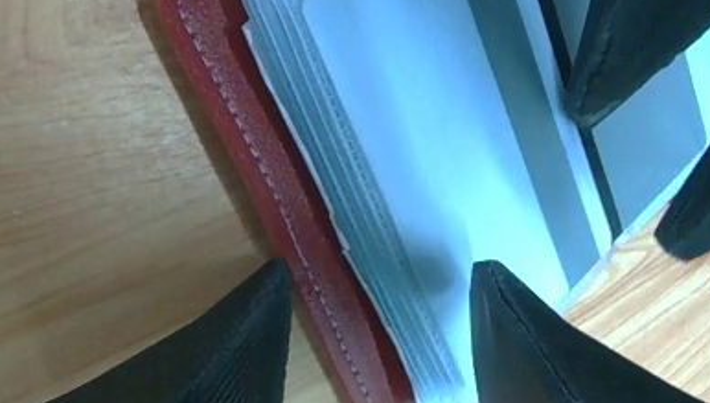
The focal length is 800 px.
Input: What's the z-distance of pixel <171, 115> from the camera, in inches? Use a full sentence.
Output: The depth of pixel <171, 115> is 5.4 in.
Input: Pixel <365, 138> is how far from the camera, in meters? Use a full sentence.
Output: Pixel <365, 138> is at a depth of 0.140 m.
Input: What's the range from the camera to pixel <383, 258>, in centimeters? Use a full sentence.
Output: From the viewpoint of this photo, pixel <383, 258> is 14.9 cm away.
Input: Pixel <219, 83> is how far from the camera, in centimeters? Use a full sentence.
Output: Pixel <219, 83> sits 13.6 cm from the camera.
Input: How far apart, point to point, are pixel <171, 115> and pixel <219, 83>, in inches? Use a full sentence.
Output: Pixel <171, 115> and pixel <219, 83> are 0.4 in apart.
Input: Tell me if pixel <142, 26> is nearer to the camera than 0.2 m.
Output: Yep
